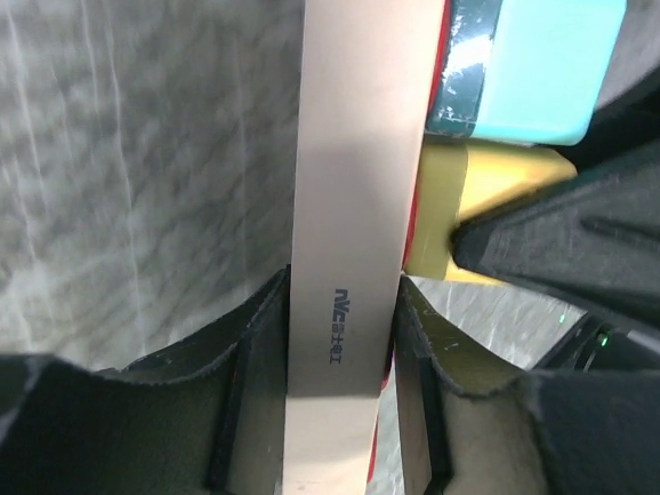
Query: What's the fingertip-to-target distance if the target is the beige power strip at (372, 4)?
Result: 87 millimeters
